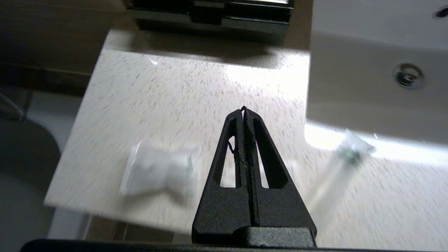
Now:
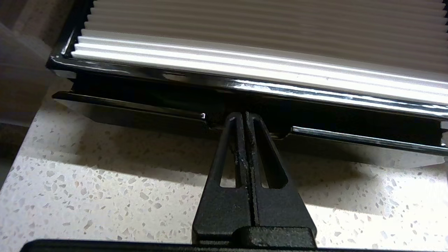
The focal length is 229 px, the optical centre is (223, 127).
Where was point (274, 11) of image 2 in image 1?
out of view
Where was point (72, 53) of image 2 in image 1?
out of view
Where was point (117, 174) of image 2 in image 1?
[150, 55]
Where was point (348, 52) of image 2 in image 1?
out of view
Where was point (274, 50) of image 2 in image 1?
out of view
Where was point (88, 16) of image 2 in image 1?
out of view
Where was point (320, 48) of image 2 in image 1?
out of view
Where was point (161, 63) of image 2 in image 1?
out of view
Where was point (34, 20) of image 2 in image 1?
out of view
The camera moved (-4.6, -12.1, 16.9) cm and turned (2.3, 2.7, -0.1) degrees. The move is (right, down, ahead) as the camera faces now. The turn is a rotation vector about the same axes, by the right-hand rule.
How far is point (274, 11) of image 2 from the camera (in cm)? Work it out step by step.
Match in image 1: out of view, so can't triangulate
Estimated depth ≈ 12.9 cm
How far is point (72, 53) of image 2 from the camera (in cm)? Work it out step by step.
Match in image 1: out of view, so can't triangulate
Estimated depth ≈ 11.8 cm
